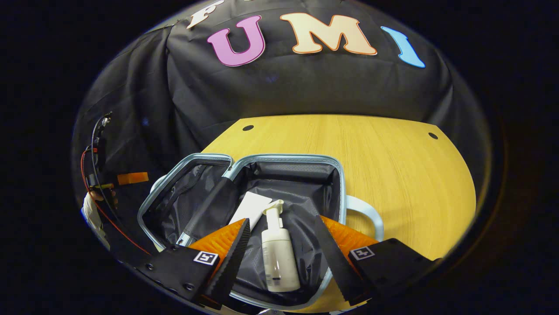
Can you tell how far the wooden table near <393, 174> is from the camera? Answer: 10.9 inches.
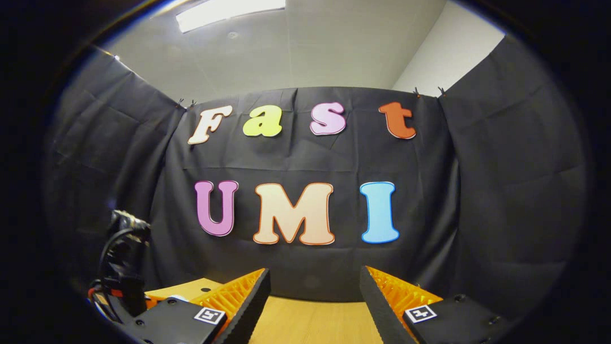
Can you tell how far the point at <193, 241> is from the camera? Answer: 31.4 inches.
